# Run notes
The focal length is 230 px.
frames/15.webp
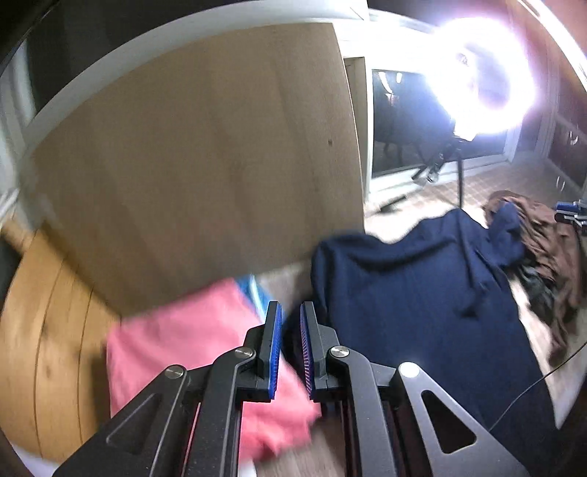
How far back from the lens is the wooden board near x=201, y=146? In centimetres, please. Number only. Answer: 26.4
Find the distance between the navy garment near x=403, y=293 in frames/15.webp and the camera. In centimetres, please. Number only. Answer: 32.6
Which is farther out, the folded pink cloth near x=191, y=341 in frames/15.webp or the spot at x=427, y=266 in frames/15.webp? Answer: spot at x=427, y=266 in frames/15.webp
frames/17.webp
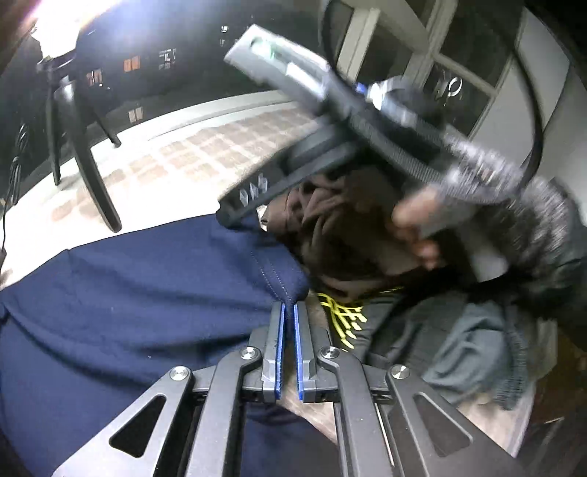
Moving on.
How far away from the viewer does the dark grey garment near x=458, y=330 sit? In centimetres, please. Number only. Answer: 11.0
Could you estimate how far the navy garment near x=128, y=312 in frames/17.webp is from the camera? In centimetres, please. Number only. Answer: 11.2
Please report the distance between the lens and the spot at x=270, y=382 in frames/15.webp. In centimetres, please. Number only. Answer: 6.8
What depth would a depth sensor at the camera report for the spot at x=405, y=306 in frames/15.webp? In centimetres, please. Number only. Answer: 31.3
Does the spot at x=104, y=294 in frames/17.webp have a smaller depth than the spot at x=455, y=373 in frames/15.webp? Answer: yes
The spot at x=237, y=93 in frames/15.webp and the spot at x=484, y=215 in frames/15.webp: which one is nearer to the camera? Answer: spot at x=237, y=93 in frames/15.webp
